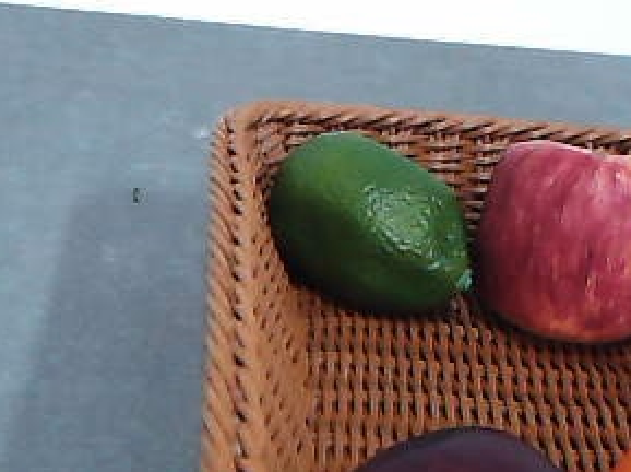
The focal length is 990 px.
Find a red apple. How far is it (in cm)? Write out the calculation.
Location: (581, 228)
Edges: (566, 338), (592, 152)
Apparent size = √((592 − 566)² + (338 − 152)²) = 188 px
Physical size ≈ 6.4 cm
Depth = focal length × physical size ÷ apparent size = 990 × 6.4 ÷ 188 = 33.7 cm
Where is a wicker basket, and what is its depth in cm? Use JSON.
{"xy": [315, 383], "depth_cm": 33.3}
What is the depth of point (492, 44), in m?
0.72
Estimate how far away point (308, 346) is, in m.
0.35
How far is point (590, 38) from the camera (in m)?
0.72
